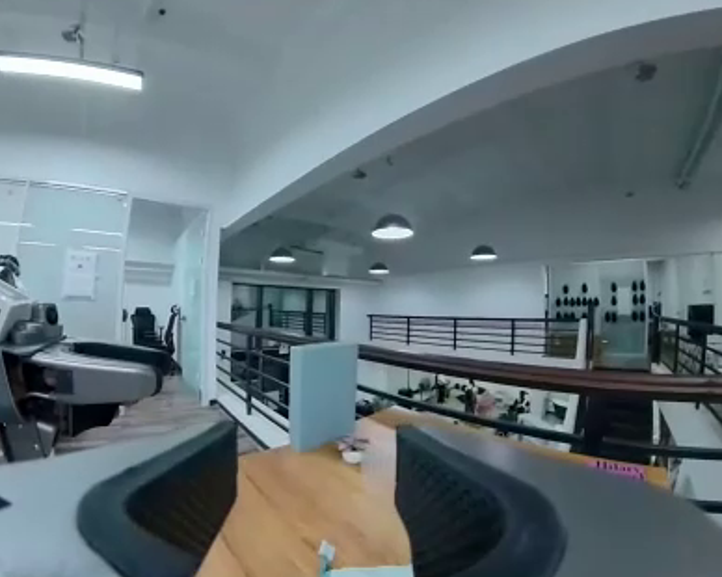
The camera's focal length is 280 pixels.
Q: Which one is deeper in the image, the spot at pixel (x=306, y=56) or the spot at pixel (x=574, y=308)?
A: the spot at pixel (x=574, y=308)
Q: Tell me the distance between the spot at pixel (x=553, y=309) and the spot at pixel (x=227, y=77).
A: 7.77m
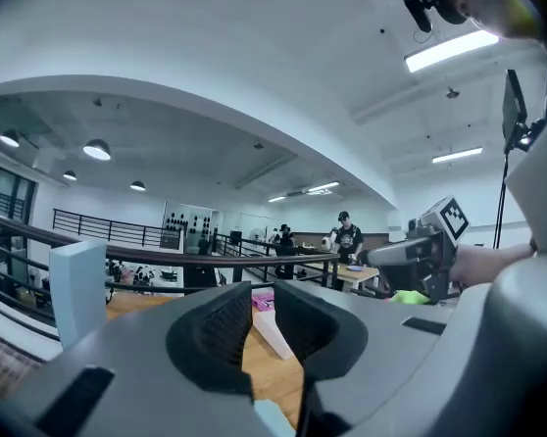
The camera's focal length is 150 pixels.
Q: Which one is deeper in the image, the spot at pixel (x=371, y=232) or the spot at pixel (x=276, y=95)?
A: the spot at pixel (x=371, y=232)
Q: Tell me the distance between the spot at pixel (x=317, y=127) and the spot at pixel (x=161, y=119).
A: 3.28m
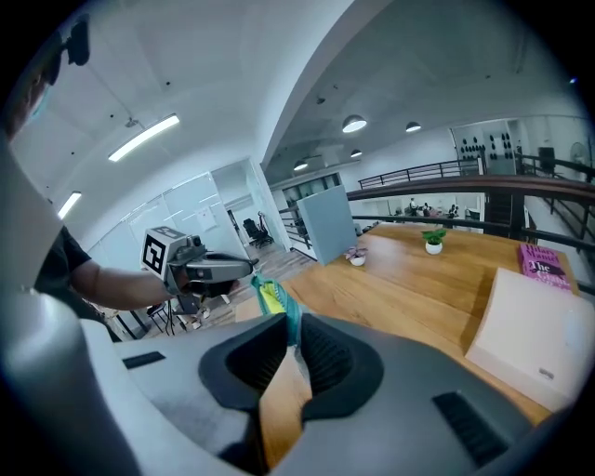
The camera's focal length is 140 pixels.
Q: Which one is deeper in the image, the spot at pixel (x=171, y=182) or the spot at pixel (x=183, y=264)?
A: the spot at pixel (x=171, y=182)
Q: Tell me the distance between the spot at pixel (x=383, y=167) and the spot at pixel (x=175, y=267).
A: 7.47m
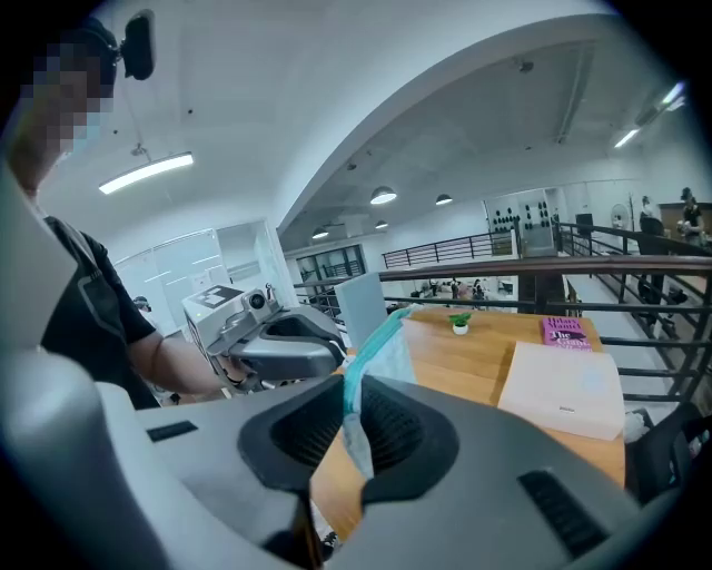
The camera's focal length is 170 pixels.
Q: Which one is deeper in the image, the spot at pixel (x=214, y=189) or the spot at pixel (x=310, y=219)?
A: the spot at pixel (x=310, y=219)
Q: Tell me the distance between the spot at pixel (x=344, y=187) and the spot at pixel (x=356, y=188).
A: 0.47m
